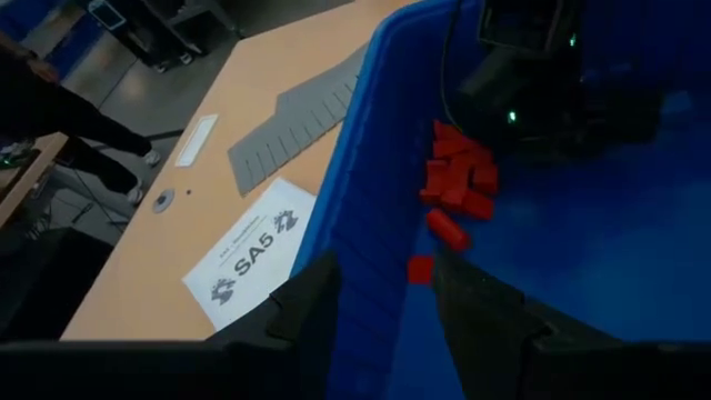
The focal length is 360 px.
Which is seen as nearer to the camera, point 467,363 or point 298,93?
point 467,363

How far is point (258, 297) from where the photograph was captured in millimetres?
564

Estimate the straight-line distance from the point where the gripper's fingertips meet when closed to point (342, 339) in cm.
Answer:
26.2

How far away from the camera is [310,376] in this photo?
0.065 m

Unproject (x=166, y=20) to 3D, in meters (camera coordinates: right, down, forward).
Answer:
(-1.761, -1.673, 3.264)

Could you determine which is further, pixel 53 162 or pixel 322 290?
pixel 53 162

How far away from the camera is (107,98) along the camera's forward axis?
4.325 meters

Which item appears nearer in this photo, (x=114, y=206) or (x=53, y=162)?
(x=53, y=162)

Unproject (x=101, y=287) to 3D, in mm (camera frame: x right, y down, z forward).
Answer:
(-610, 201, 847)

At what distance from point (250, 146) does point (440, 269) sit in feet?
2.717

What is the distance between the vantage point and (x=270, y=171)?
0.773 meters

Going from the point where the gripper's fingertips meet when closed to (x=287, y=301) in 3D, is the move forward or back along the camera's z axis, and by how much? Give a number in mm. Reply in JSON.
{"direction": "back", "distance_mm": 38}

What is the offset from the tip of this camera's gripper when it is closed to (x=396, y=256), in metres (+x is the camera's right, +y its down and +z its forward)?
(0.037, 0.047, 0.337)

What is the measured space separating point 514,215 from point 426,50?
0.243 m

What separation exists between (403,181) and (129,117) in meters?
4.048

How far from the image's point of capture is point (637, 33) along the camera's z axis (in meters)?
0.380

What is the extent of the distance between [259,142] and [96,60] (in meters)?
5.730

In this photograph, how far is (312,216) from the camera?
0.339m

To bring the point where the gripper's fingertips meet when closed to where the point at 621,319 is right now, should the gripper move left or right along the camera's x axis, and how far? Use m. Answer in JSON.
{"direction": "right", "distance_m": 0.252}

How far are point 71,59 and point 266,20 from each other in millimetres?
3499

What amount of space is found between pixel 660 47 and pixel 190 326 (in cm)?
78.0

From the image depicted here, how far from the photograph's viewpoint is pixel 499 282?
0.081 m

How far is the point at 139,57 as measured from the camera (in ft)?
12.420

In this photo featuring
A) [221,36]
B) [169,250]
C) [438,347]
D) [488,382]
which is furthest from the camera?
[221,36]

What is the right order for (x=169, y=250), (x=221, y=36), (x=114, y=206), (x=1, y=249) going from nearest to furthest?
(x=169, y=250), (x=1, y=249), (x=114, y=206), (x=221, y=36)

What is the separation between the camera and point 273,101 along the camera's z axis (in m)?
0.925

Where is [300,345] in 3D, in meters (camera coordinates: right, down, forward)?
(-0.009, 0.023, 0.058)
